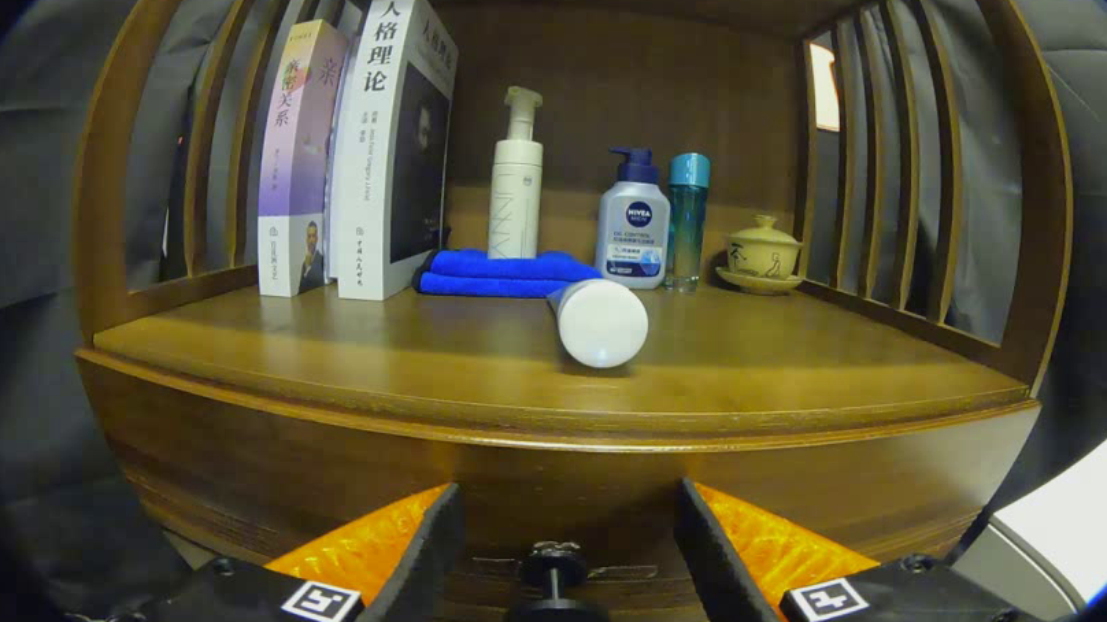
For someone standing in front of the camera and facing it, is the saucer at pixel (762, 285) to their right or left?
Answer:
Left.
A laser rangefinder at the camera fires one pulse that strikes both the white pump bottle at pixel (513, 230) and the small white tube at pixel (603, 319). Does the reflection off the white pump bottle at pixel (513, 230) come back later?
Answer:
Yes.
